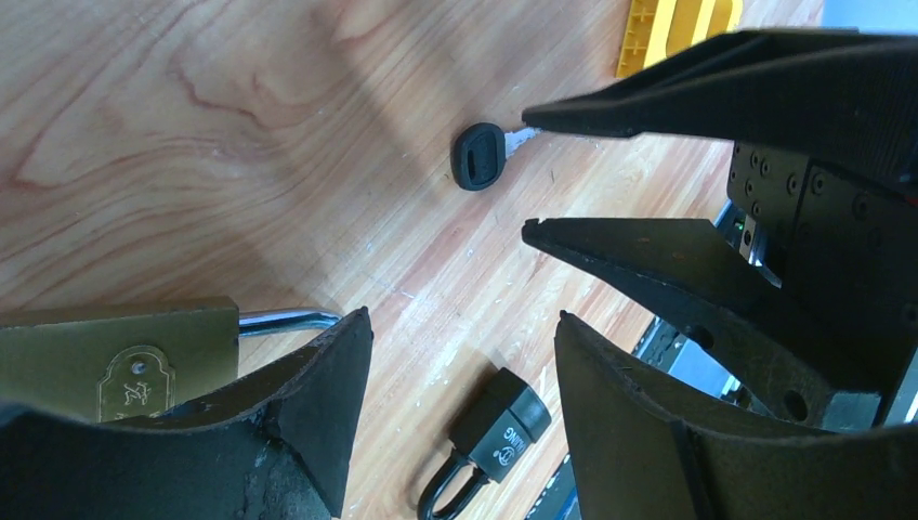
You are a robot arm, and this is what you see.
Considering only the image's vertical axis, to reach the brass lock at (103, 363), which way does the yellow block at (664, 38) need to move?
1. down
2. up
1
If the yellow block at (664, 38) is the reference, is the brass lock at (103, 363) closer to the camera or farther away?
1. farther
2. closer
2
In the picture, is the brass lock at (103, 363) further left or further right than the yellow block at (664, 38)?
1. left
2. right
1
